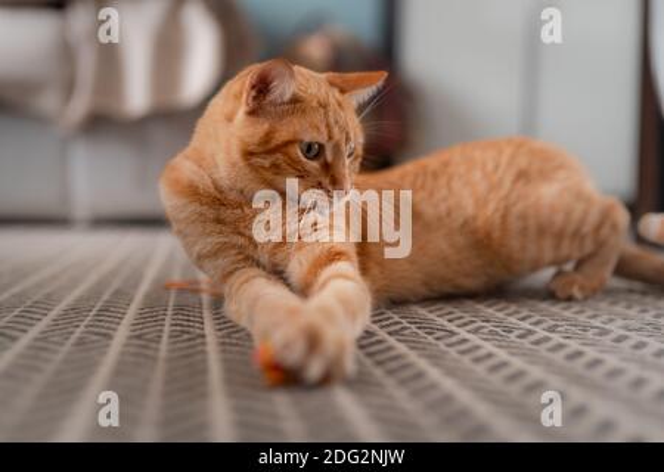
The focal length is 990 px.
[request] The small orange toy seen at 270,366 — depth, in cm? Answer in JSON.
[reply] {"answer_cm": 57.5}
